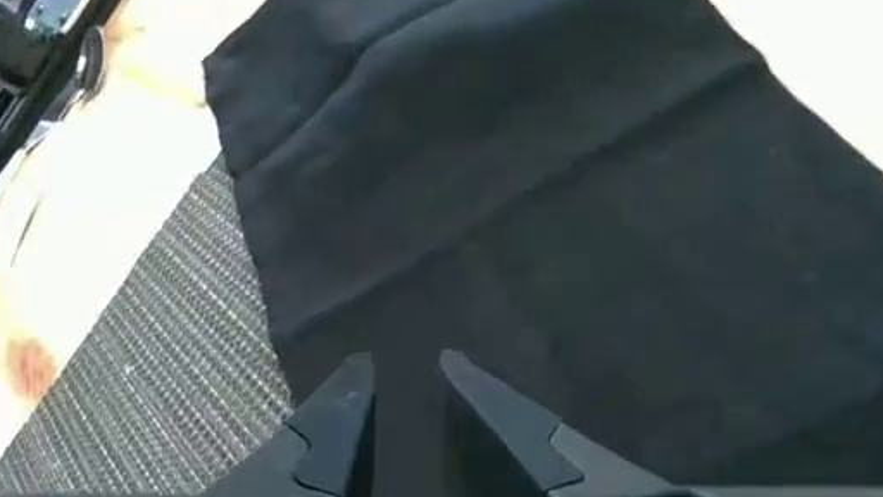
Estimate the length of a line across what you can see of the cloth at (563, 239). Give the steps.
Physical size: about 24.3 cm
Opposite edges: (270, 317), (865, 160)
Size in pixels = sqrt((865 - 270)^2 + (317 - 160)^2) = 615 px
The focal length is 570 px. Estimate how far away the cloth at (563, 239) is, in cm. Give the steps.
Depth = focal length * physical size / size in pixels = 570 * 24.3 / 615 = 22.5 cm
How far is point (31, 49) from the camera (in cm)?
46.9
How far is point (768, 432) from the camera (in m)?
0.175
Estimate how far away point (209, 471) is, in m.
0.277
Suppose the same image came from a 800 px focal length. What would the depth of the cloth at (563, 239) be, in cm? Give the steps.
Depth = focal length * physical size / size in pixels = 800 * 24.3 / 615 = 31.6 cm
